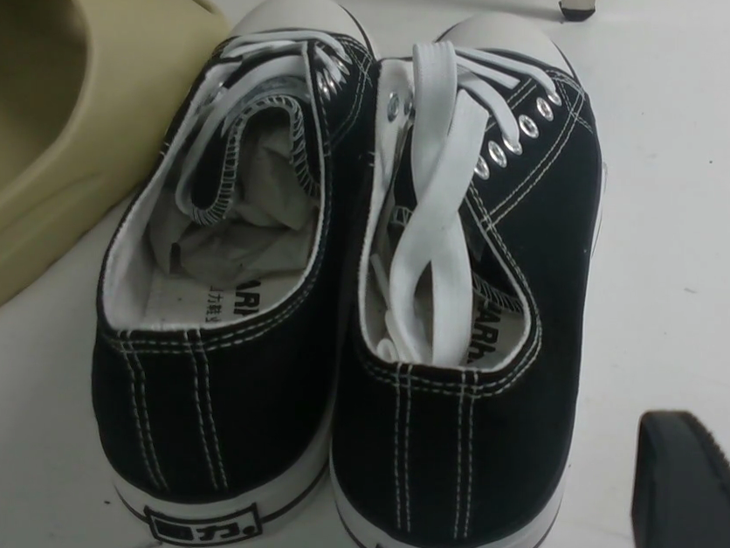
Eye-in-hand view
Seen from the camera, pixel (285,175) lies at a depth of 29.1 cm.
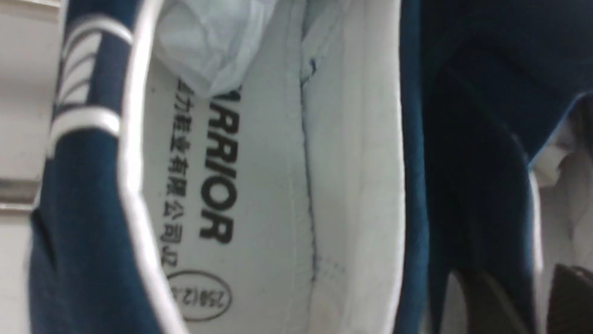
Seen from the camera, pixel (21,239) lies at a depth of 19.5 cm.
